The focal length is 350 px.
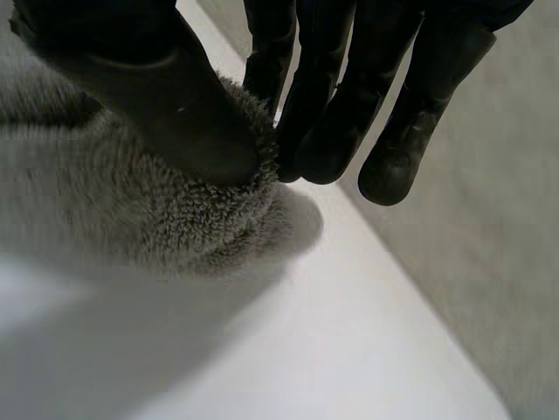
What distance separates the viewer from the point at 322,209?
514mm

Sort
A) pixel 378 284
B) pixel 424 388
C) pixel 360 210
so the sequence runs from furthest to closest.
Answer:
1. pixel 360 210
2. pixel 378 284
3. pixel 424 388

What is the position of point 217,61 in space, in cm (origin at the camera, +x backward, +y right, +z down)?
(-59.0, -10.1, -25.0)

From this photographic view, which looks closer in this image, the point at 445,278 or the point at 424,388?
the point at 424,388

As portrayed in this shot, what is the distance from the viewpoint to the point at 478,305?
1.815ft

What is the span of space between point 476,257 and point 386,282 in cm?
16.2

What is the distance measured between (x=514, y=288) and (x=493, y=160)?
0.655 feet

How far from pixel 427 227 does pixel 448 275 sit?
8.6 cm

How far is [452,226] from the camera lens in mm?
557

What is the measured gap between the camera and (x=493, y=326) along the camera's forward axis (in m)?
0.546

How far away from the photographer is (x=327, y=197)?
55.7 centimetres

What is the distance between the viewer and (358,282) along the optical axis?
1.463ft

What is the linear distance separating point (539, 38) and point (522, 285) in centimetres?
35.7

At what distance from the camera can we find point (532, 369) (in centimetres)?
52.8

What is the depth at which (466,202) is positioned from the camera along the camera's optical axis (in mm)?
543

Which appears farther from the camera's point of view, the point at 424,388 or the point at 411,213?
the point at 411,213

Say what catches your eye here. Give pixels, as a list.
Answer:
- fluffy towel (158, 211)

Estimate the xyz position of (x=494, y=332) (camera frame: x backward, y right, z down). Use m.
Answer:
(-0.546, 0.350, 0.200)
